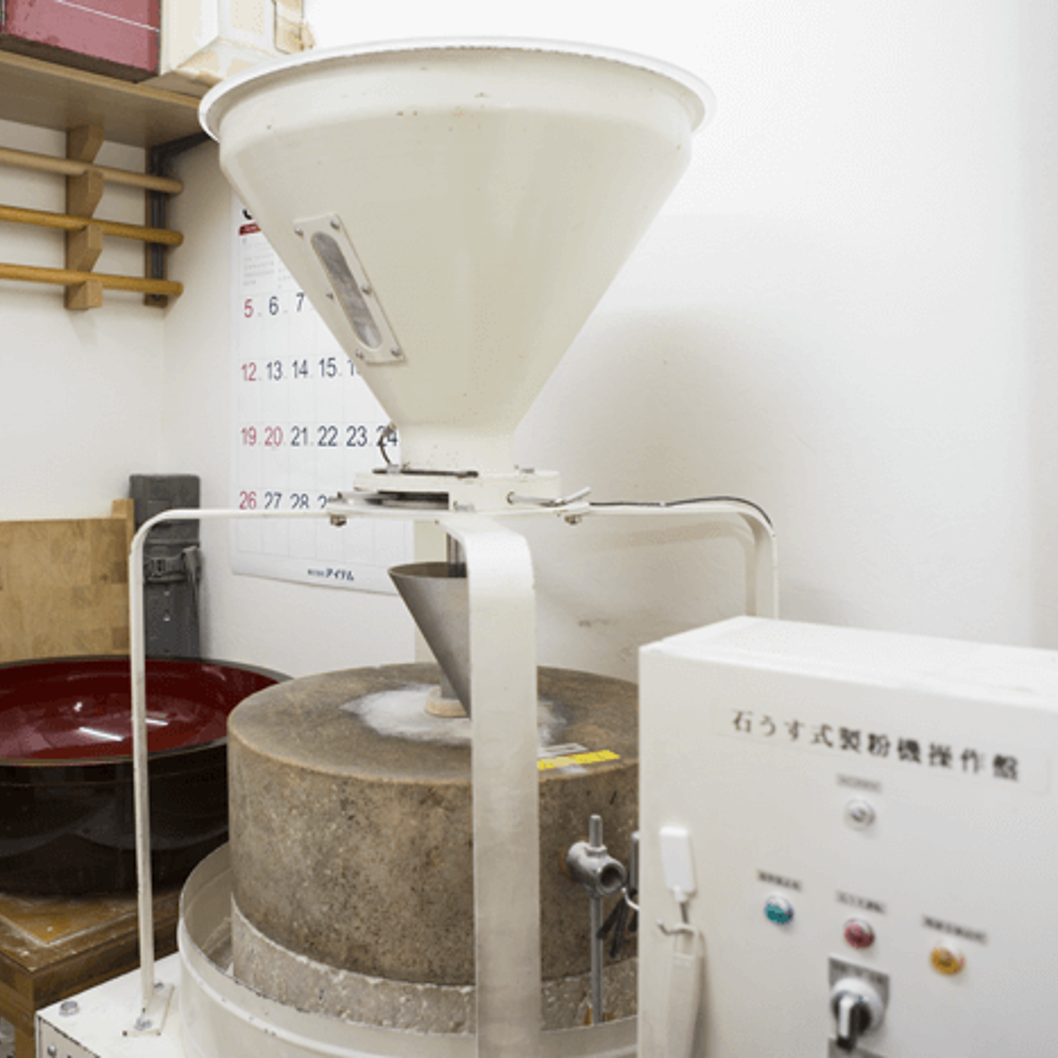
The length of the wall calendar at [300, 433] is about sixty-one centimetres.
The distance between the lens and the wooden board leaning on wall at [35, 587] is two hundred centimetres.
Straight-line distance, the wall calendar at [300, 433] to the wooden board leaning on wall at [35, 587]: fifty centimetres.
